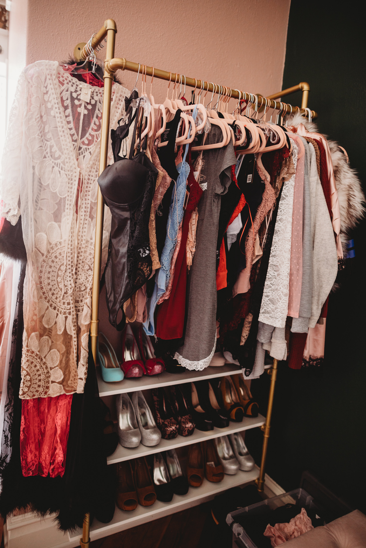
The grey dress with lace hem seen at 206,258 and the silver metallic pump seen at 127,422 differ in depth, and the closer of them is the grey dress with lace hem.
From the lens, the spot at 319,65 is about 1.7 m away.
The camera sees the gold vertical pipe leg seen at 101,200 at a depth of 1.1 m.
